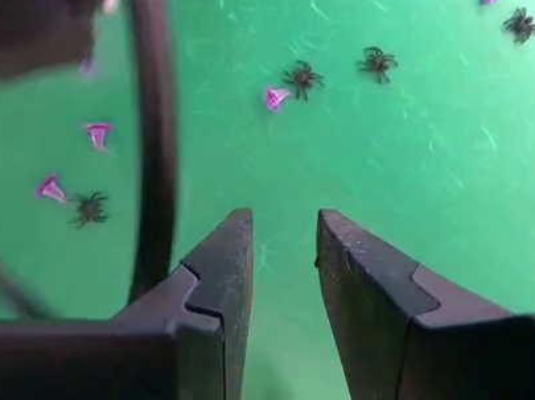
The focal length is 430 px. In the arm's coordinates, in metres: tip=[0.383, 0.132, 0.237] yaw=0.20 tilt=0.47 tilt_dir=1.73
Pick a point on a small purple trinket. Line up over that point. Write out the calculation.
Small purple trinket: pixel (49, 189)
Spot straight below the gripper: (261, 216)
Error right in the picture ≈ -0.167 m
Error up in the picture ≈ 0.021 m
Picture right, in the arm's axes = (cos(yaw), sin(yaw)) = (cos(0.20), sin(0.20)) = (0.980, 0.199)
Picture up, in the arm's axes = (-sin(yaw), cos(yaw)) = (-0.199, 0.980)
Move = error right × picture right + error up × picture up = -0.167 × (0.980, 0.199) + 0.021 × (-0.199, 0.980) = (-0.168, -0.013) m
New position = tip + move = (0.383, 0.132) + (-0.168, -0.013) = (0.215, 0.119) m
Distance to move = √((-0.168)² + (-0.013)²) = 0.169 m
Already lined up (within 0.02 m)? 0.169 ≥ 0.02, so no
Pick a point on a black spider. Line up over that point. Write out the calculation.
Black spider: pixel (522, 24)
Spot straight below the gripper: (261, 216)
Error right in the picture ≈ 0.238 m
Error up in the picture ≈ 0.173 m
Picture right, in the arm's axes = (cos(yaw), sin(yaw)) = (cos(0.20), sin(0.20)) = (0.980, 0.199)
Picture up, in the arm's axes = (-sin(yaw), cos(yaw)) = (-0.199, 0.980)
Move = error right × picture right + error up × picture up = 0.238 × (0.980, 0.199) + 0.173 × (-0.199, 0.980) = (0.199, 0.217) m
New position = tip + move = (0.383, 0.132) + (0.199, 0.217) = (0.582, 0.349) m
Distance to move = √(0.199² + 0.217²) = 0.294 m
Already lined up (within 0.02 m)? 0.294 ≥ 0.02, so no
